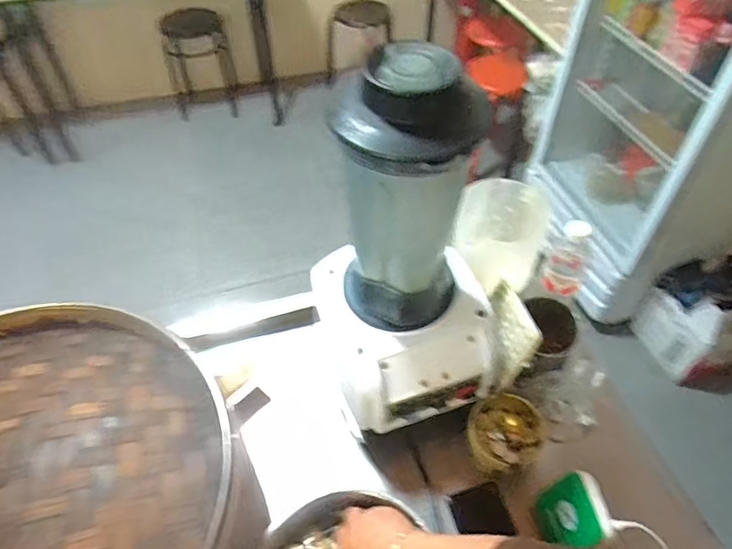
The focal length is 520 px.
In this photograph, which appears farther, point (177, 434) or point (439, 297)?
point (439, 297)

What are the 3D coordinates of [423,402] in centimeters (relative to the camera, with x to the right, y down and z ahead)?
(7.9, 17.4, 70.3)

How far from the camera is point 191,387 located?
0.65 metres

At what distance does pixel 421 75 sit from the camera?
485 mm

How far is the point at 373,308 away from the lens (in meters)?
0.71

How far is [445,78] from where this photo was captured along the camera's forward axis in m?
0.49

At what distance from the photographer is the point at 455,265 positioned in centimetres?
76.6

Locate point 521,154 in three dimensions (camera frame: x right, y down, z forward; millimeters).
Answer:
(743, -567, 2459)

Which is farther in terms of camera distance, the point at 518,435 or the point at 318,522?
the point at 518,435

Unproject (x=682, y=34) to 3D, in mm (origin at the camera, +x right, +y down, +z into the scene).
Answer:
(919, -694, 1483)

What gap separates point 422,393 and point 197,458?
288 mm

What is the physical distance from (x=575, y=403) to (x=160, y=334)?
2.049 ft

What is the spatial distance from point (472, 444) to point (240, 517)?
1.117 feet

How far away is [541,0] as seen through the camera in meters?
2.15

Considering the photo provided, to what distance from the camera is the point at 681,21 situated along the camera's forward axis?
4.768 ft

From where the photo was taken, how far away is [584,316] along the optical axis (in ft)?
7.16

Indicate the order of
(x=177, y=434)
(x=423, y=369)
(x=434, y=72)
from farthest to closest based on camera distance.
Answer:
(x=423, y=369) → (x=177, y=434) → (x=434, y=72)

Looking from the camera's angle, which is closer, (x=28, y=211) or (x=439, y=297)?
(x=439, y=297)

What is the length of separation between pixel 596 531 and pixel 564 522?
0.164 feet

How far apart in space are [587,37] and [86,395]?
6.494 ft

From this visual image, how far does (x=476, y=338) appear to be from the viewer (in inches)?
27.96

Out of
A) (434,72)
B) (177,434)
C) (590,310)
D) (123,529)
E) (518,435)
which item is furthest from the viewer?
(590,310)

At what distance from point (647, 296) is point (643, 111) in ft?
2.22
